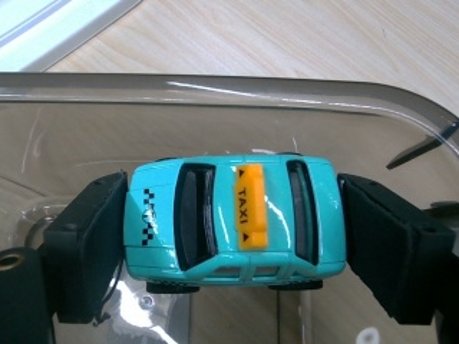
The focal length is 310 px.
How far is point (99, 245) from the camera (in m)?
0.07
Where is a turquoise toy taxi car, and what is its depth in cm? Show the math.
Location: (235, 220)
Opposite edges: (125, 226), (342, 219)
Size in the image = √((342 - 125)² + (226 - 219)²) = 217 px
Real size ≈ 5.7 cm
Depth = focal length · real size / size in the image = 310 · 5.7 / 217 = 8.1 cm
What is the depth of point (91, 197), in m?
0.08
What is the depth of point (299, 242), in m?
0.08
